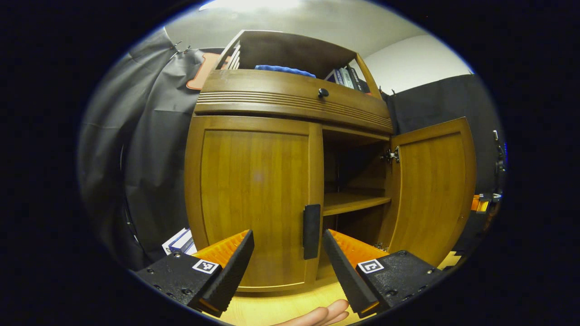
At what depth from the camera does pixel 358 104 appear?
335mm

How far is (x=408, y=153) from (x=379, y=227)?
1.002ft

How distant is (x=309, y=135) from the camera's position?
28.1 cm

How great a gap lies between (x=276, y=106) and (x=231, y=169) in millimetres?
163

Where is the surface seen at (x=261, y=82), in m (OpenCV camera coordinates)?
(-0.061, -0.205, 0.266)

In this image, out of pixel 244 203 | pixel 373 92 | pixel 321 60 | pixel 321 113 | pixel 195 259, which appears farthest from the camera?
pixel 321 60

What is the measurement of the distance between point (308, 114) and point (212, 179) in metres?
0.234

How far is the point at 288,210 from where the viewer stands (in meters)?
0.255

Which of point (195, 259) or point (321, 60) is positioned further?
point (321, 60)

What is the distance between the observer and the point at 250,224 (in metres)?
0.232

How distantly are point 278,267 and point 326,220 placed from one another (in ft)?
1.618

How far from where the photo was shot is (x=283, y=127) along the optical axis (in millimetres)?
266

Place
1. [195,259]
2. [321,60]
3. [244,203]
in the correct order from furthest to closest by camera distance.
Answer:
[321,60], [244,203], [195,259]

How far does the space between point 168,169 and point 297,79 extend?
1.964 ft

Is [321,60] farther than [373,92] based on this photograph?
Yes

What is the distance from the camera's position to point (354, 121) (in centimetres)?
32.0

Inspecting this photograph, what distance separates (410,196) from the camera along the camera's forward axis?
0.984ft

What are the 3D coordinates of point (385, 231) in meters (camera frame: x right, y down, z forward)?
(0.332, 0.260, 0.369)

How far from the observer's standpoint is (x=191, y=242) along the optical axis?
26.2 centimetres

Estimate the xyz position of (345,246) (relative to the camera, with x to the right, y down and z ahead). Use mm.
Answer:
(50, 83, 105)

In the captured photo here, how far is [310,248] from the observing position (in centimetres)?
23.6

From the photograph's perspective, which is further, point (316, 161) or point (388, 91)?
point (388, 91)

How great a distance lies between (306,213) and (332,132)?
8.81 inches
